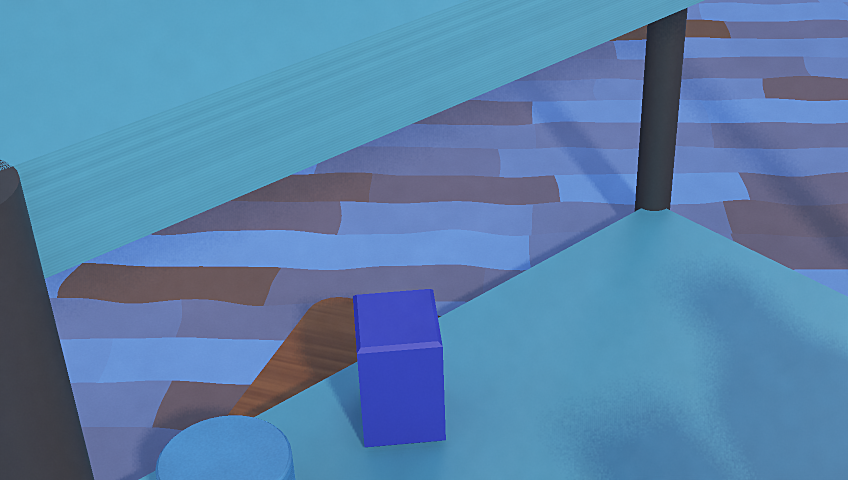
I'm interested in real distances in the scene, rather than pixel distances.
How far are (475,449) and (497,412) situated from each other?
21 millimetres

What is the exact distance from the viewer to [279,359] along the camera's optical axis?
0.490 metres

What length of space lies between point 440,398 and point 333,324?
0.108 m

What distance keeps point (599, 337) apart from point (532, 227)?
0.356 feet

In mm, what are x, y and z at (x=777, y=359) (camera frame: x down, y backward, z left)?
(44, -454, -131)

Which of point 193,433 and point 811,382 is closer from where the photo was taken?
point 193,433

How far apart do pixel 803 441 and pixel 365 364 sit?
15.2 centimetres

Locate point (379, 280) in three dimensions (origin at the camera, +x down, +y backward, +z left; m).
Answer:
(0.018, -0.535, 0.019)

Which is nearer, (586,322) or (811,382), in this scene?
(811,382)

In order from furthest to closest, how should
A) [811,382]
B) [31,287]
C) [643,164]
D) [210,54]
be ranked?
[643,164], [811,382], [210,54], [31,287]

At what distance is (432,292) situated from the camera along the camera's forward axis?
0.424m

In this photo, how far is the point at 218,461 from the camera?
38.5 centimetres

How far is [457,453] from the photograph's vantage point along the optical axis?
41.7cm

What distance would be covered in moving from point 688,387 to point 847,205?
0.181 metres

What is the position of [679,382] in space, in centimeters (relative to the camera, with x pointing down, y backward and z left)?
(5.2, -44.5, -9.3)

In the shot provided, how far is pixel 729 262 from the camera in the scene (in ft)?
1.667

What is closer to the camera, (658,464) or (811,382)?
(658,464)

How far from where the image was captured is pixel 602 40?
0.661 feet

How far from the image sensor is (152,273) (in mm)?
546

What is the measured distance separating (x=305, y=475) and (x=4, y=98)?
274mm

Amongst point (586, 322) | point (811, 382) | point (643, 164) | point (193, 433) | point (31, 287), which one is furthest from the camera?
point (643, 164)

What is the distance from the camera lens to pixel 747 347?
460 millimetres

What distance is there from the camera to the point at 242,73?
6.27 inches
